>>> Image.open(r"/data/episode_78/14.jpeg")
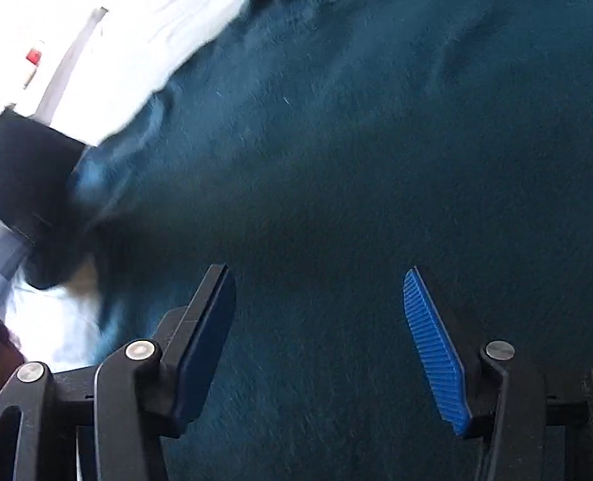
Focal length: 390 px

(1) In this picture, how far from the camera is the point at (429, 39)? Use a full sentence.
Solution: The camera depth at the point at (429, 39) is 204 millimeters.
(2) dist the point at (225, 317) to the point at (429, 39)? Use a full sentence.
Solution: Taking depth into account, the point at (225, 317) and the point at (429, 39) are 197 millimeters apart.
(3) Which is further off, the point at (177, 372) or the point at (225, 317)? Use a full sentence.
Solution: For the point at (177, 372) versus the point at (225, 317), the deeper object is the point at (225, 317).
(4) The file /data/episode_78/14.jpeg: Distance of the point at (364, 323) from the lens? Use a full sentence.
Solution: The distance between the lens and the point at (364, 323) is 180 millimeters.
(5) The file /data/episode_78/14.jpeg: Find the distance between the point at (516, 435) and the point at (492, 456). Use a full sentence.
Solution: The 3D distance between the point at (516, 435) and the point at (492, 456) comes to 6 millimeters.
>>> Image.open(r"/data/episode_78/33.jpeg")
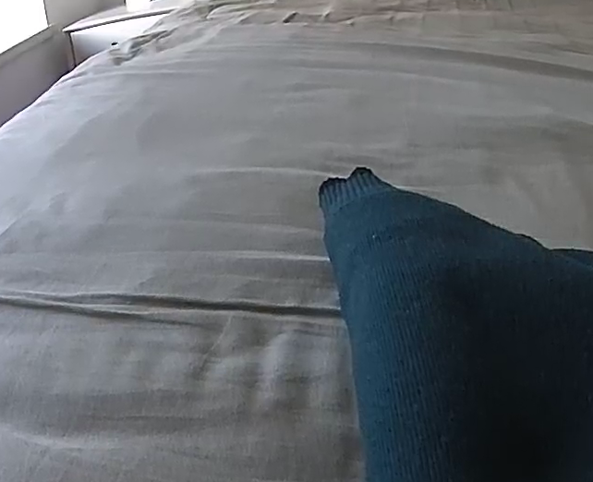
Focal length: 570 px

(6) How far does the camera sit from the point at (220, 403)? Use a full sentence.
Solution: The point at (220, 403) is at a depth of 233 millimeters.
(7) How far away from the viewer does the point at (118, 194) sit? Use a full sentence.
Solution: The distance between the lens and the point at (118, 194) is 409 millimeters.
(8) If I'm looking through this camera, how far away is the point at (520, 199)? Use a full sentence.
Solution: The camera depth at the point at (520, 199) is 369 millimeters.
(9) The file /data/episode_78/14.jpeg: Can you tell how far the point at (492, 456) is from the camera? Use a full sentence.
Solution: In camera coordinates, the point at (492, 456) has a depth of 55 millimeters.
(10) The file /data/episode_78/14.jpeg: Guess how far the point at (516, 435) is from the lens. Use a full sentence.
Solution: The camera depth at the point at (516, 435) is 56 millimeters.
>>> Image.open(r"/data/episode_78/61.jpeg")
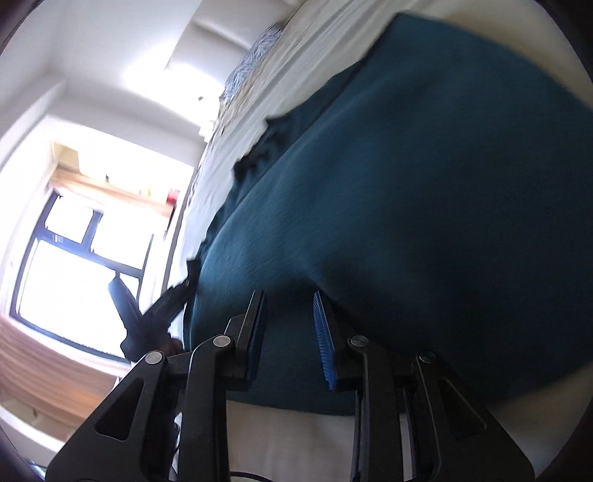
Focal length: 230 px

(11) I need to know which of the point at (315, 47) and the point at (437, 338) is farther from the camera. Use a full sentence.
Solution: Of the point at (315, 47) and the point at (437, 338), the one sitting further away is the point at (315, 47).
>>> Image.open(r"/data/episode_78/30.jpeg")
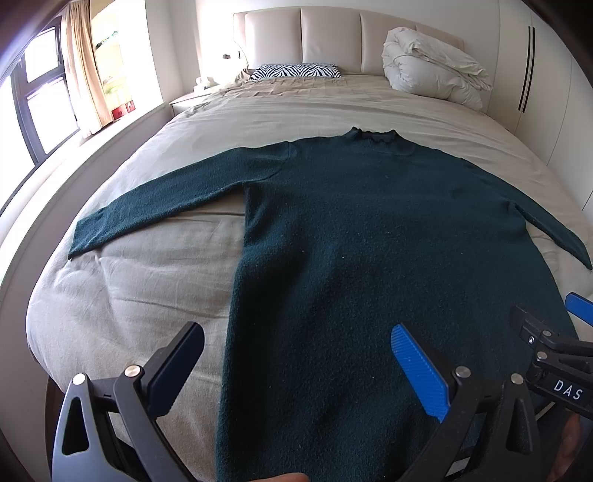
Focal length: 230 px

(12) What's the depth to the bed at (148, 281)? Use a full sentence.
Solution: The estimated depth of the bed at (148, 281) from the camera is 227 millimeters.
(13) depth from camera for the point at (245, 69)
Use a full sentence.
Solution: The distance from the camera to the point at (245, 69) is 1254 millimeters.
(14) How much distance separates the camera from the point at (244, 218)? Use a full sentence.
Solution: In camera coordinates, the point at (244, 218) has a depth of 278 millimeters.
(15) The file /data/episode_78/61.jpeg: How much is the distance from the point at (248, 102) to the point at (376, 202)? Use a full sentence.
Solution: The actual distance between the point at (248, 102) and the point at (376, 202) is close to 790 millimeters.
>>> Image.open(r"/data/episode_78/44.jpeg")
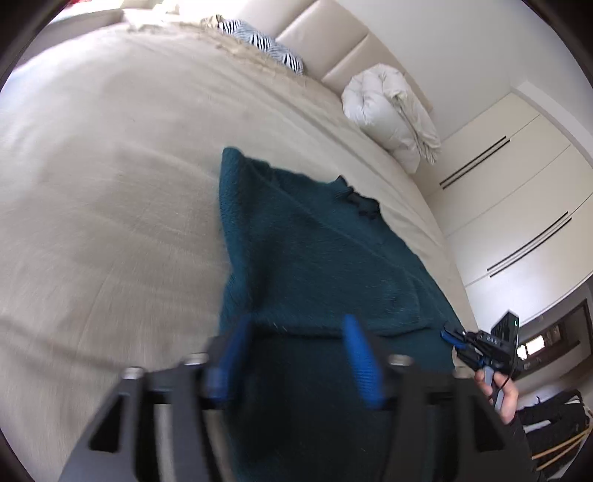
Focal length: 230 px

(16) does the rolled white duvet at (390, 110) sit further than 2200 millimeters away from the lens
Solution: No.
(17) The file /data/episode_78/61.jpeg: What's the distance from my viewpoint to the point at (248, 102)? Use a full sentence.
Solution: The z-distance from the camera to the point at (248, 102) is 714 millimeters.
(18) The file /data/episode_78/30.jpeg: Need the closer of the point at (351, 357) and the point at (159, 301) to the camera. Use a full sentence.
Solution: Weighing the point at (351, 357) against the point at (159, 301) for camera distance, the nearer is the point at (351, 357).
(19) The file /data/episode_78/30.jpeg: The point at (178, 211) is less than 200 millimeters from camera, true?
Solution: No.
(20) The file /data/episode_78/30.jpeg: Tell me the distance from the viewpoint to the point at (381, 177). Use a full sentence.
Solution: Seen from the camera, the point at (381, 177) lies at a depth of 327 millimeters.
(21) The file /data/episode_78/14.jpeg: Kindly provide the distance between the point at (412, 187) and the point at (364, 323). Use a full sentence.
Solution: In the real scene, the point at (412, 187) and the point at (364, 323) are separated by 70 millimeters, point to point.
